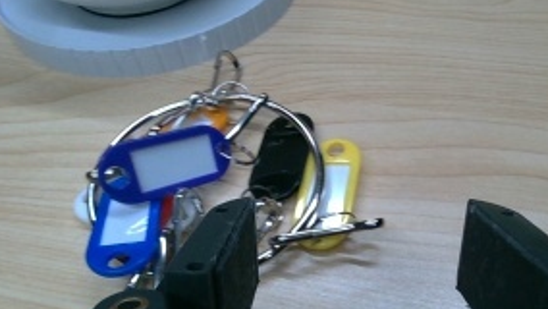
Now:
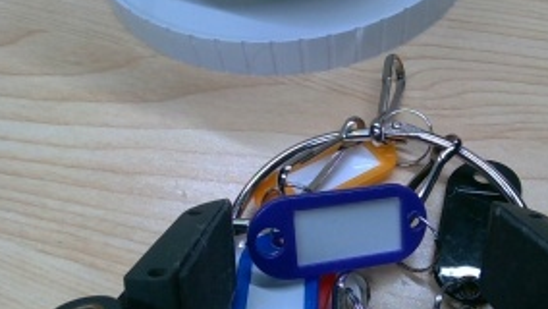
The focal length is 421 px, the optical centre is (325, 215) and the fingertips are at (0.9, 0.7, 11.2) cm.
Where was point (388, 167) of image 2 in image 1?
[219, 124]
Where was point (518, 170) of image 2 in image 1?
[316, 117]
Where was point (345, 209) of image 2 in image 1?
[169, 146]
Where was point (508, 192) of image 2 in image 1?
[303, 128]
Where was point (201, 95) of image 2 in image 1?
[85, 95]
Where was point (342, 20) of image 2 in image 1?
[188, 30]
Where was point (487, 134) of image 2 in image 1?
[299, 98]
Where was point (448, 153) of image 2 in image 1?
[257, 105]
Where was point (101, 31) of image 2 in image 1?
[4, 58]
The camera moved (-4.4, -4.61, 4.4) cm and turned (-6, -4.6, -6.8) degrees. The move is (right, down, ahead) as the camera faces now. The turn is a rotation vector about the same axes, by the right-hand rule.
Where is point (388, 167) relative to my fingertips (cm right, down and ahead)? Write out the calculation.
Match in image 1: (219, 124)
Lens distortion: small
Corrected for the turn = (219, 124) rotated by (6, 4.6, 6.8) degrees = (266, 68)
Shift in x = 266 - 388 = -122 px
Pixels from centre = 266 - 325 = -59 px
Depth = (focal length * move right - pixels from centre * move ahead) / shift = (421 * (-4.4) - (-59) * 4.4) / (-122) = (-1852.4 - (-259.6)) / (-122) = -1592.8 / (-122) = 13.1 cm
Right of the camera = (x - centre x) * depth / focal length = (388 - 325) * 13.1 / 421 = 2.0 cm
Down from the camera = (y - centre y) * depth / focal length = (167 - 215) * 13.1 / 421 = -1.5 cm
From the fingertips = (right, down, depth) - fingertips = (2.0, -1.5, 13.1) - (0.9, 0.7, 11.2) = (1.1, -2.2, 1.9) cm
Between the fingers? no
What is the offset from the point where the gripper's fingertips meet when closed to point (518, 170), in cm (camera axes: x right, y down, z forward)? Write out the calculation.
Match in image 1: (316, 117)
Lens distortion: small
Corrected for the turn = (316, 117) rotated by (6, 4.6, 6.8) degrees = (365, 71)
Shift in x = 365 - 518 = -153 px
Pixels from centre = 365 - 325 = 40 px
Depth = (focal length * move right - pixels from centre * move ahead) / shift = (421 * (-4.4) - 40 * 4.4) / (-153) = (-1852.4 - 176) / (-153) = -2028.4 / (-153) = 13.3 cm
Right of the camera = (x - centre x) * depth / focal length = (518 - 325) * 13.3 / 421 = 6.1 cm
Down from the camera = (y - centre y) * depth / focal length = (170 - 215) * 13.3 / 421 = -1.4 cm
From the fingertips = (right, down, depth) - fingertips = (6.1, -1.4, 13.3) - (0.9, 0.7, 11.2) = (5.2, -2.1, 2.1) cm
Between the fingers? no
